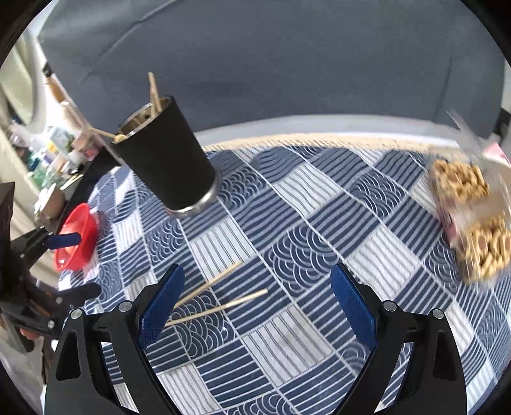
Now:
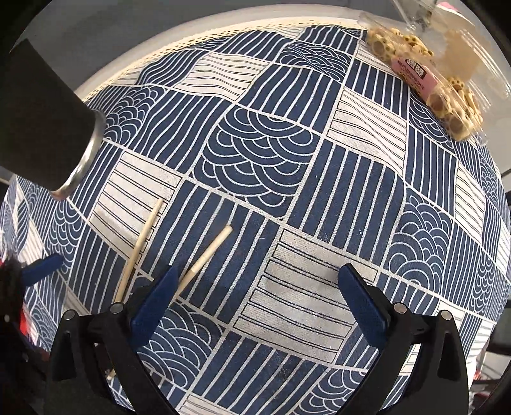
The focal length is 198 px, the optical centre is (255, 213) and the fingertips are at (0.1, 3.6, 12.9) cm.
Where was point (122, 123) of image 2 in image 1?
[233, 194]
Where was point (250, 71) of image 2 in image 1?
[324, 195]
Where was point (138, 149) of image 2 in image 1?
[237, 220]
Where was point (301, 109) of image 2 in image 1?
[341, 237]
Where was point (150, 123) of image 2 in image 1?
[250, 206]
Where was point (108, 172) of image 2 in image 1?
[214, 223]
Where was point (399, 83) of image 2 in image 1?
[434, 225]
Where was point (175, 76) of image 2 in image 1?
[277, 175]
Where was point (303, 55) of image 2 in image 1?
[368, 188]
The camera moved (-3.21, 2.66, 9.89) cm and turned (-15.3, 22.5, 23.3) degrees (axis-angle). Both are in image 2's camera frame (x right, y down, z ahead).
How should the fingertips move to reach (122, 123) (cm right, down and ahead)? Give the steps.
Same point in image 1: (233, 194)
Lens distortion: too large to triangulate
Estimated depth ≈ 14.9 cm
Right of the camera ≈ -13.2 cm
Down from the camera ≈ -9.0 cm
Offset = (right, down, depth) - fingertips = (-13.2, -9.0, 14.9) - (0.1, 3.6, 12.9) = (-13.3, -12.6, 2.0) cm
Between the fingers? no
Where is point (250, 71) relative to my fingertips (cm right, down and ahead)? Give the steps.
Same point in image 1: (324, 195)
Lens distortion: too large to triangulate
Estimated depth ≈ 15.1 cm
Right of the camera ≈ -0.4 cm
Down from the camera ≈ -13.3 cm
Offset = (right, down, depth) - fingertips = (-0.4, -13.3, 15.1) - (0.1, 3.6, 12.9) = (-0.5, -16.9, 2.2) cm
Between the fingers? no
